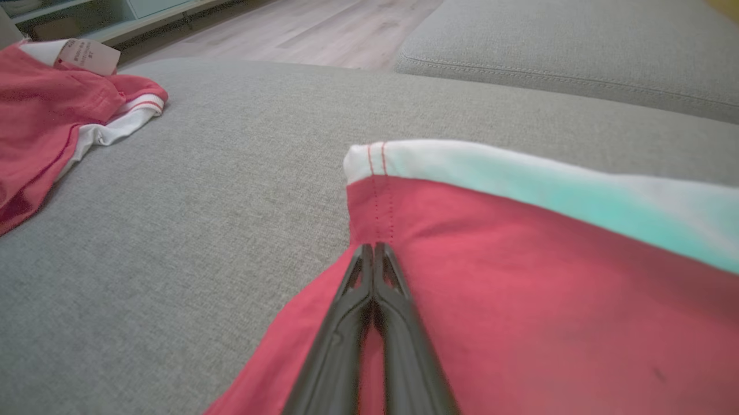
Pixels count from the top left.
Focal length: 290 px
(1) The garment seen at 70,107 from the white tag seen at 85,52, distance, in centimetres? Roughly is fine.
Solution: The distance from the garment seen at 70,107 to the white tag seen at 85,52 is 5 cm.
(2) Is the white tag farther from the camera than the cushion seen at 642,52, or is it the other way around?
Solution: Given the white tag and the cushion seen at 642,52, the farther one from the lens is the cushion.
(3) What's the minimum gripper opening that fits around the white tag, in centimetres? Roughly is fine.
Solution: Edge to edge, the white tag spans 2 cm.
